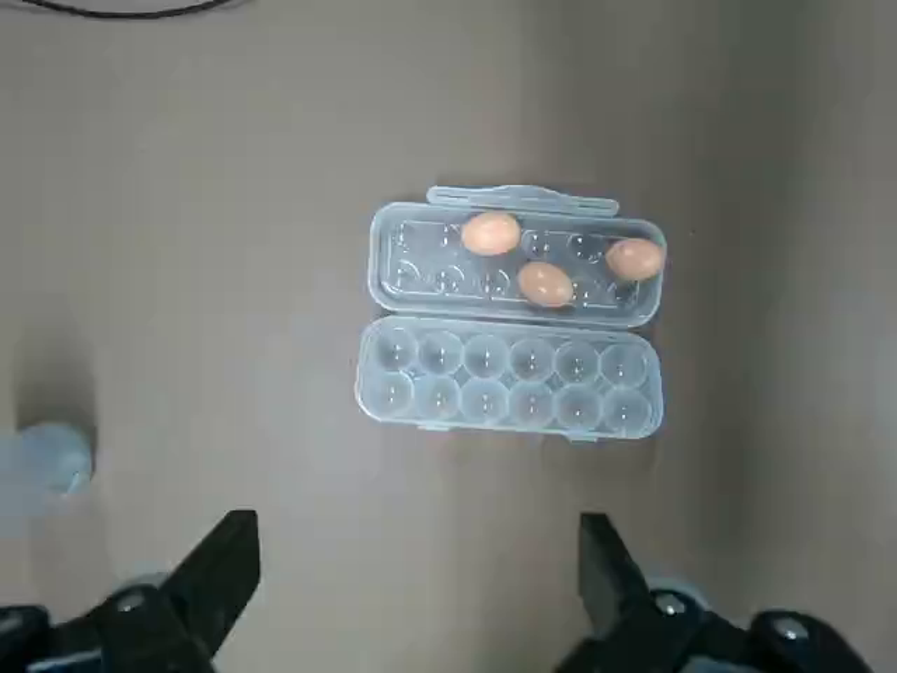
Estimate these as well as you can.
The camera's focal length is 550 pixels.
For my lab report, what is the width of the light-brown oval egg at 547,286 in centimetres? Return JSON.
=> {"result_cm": 5.2}
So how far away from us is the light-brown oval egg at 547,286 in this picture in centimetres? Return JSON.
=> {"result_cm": 54.5}
